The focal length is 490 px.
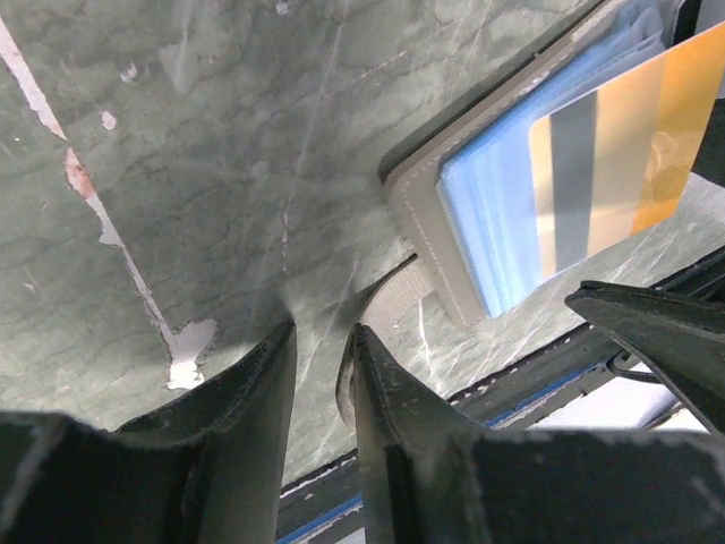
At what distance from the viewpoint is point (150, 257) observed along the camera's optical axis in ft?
0.349

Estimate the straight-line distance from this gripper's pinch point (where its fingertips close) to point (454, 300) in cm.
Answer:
5.2

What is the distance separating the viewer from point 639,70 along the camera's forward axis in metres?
0.124

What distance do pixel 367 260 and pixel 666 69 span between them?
9.2 cm

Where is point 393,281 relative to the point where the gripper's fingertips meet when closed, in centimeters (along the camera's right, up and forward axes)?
(2.2, 1.5, 0.9)

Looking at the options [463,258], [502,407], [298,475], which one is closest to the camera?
[463,258]

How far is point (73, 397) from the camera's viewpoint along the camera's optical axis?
0.400 feet

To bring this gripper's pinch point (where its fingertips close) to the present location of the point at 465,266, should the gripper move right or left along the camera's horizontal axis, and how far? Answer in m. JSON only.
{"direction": "right", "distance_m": 0.046}

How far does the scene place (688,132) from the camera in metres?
0.150

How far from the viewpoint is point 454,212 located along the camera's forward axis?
0.135 meters

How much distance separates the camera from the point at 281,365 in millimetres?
125

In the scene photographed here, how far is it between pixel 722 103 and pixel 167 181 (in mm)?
158

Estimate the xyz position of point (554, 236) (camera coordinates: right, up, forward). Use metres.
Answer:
(0.064, 0.012, 0.165)

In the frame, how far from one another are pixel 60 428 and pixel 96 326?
0.087 meters

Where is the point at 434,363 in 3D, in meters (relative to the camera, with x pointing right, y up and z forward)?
(0.032, -0.041, 0.221)

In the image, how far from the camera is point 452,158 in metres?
0.124

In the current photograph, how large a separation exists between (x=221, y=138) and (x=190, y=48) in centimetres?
1.8

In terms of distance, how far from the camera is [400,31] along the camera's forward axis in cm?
10.1

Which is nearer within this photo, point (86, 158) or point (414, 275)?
point (86, 158)

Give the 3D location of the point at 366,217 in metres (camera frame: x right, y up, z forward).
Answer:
(0.001, 0.015, 0.133)

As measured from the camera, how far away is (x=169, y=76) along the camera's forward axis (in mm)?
84

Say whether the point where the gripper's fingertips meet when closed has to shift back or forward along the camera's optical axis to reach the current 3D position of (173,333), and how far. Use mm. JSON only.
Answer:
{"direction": "back", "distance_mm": 23}

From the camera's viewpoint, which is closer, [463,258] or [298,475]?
[463,258]

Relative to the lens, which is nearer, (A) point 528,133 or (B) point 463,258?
(A) point 528,133

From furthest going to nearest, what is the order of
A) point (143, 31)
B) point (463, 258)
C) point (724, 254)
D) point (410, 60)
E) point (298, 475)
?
point (724, 254) → point (298, 475) → point (463, 258) → point (410, 60) → point (143, 31)

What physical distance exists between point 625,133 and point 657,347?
0.198 ft

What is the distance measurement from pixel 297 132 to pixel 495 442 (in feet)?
0.280
